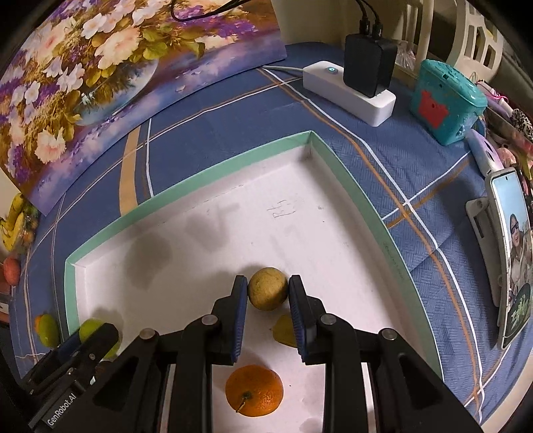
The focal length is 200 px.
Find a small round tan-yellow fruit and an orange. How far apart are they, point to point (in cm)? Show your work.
Small round tan-yellow fruit: at (267, 286), depth ≈ 11.4 cm
Orange: at (254, 388), depth ≈ 8.7 cm
Offset across the image ≈ 5.5 cm
Depth offset = 11.4 − 8.7 = 2.7 cm
Distance = √(offset across the image² + depth offset²) = √(5.5² + 2.7²) = 6.1 cm
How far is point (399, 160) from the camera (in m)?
0.151
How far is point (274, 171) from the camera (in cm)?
16.6
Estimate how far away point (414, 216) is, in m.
0.134
